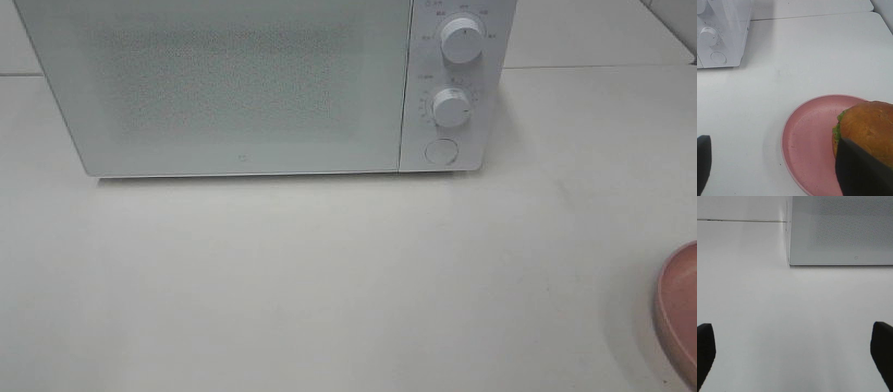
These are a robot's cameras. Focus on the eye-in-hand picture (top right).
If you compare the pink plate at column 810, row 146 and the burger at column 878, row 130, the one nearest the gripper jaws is the burger.
